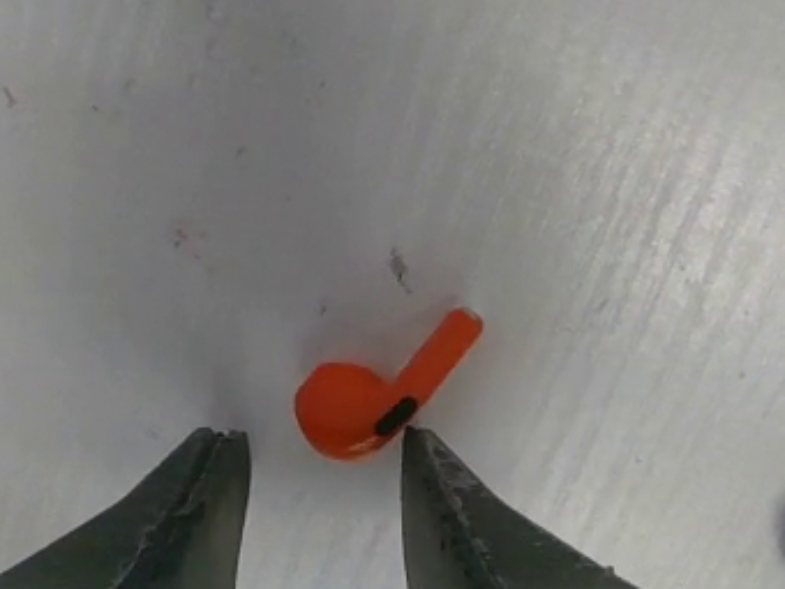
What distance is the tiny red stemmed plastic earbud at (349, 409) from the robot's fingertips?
0.8 cm

